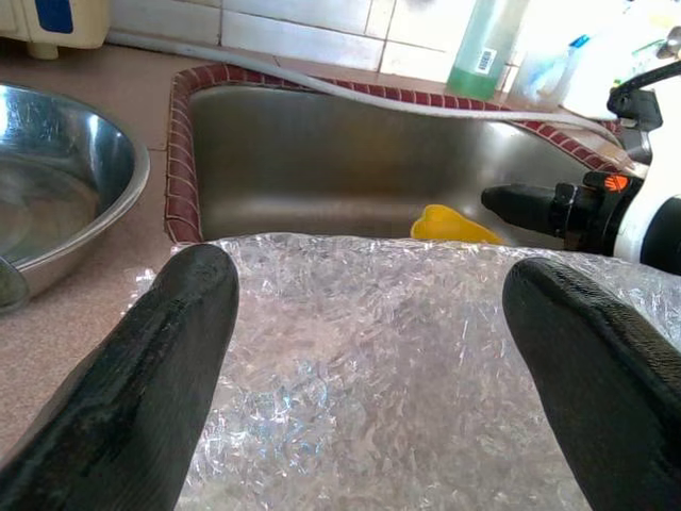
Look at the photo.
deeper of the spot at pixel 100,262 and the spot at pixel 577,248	The spot at pixel 577,248.
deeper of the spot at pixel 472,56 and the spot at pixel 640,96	The spot at pixel 472,56.
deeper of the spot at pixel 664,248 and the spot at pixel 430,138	The spot at pixel 430,138.
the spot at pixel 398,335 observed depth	12.7 cm.
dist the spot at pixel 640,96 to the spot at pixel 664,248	8.4 cm.
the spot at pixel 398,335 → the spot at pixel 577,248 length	19.0 cm.
